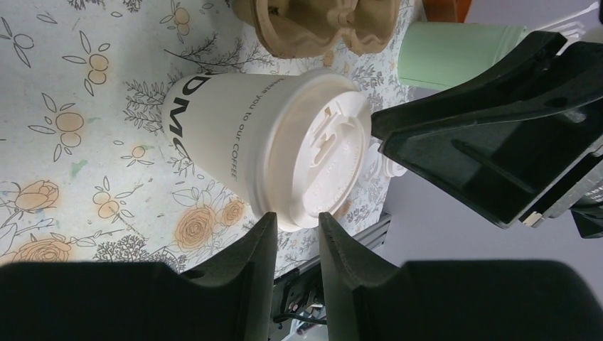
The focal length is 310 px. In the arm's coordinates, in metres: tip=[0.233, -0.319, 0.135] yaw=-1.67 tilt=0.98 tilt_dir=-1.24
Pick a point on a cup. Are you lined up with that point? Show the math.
Cup: pixel (271, 129)
Going straight down, the gripper lands at: (291, 209)
Error right in the picture ~ -0.001 m
Error up in the picture ~ 0.039 m
Picture right, in the arm's axes = (cos(yaw), sin(yaw)) = (cos(-1.67), sin(-1.67)) = (-0.099, -0.995)
Picture up, in the arm's axes = (-sin(yaw), cos(yaw)) = (0.995, -0.099)
Move = error right * picture right + error up * picture up = -0.001 * (-0.099, -0.995) + 0.039 * (0.995, -0.099) = (0.039, -0.003) m
Goal = tip + move = (0.233, -0.319) + (0.039, -0.003) = (0.272, -0.322) m
Distance to move = sqrt(0.039**2 + (-0.003)**2) = 0.039 m
Lined up (within 0.02 m)? 0.039 >= 0.02, so no
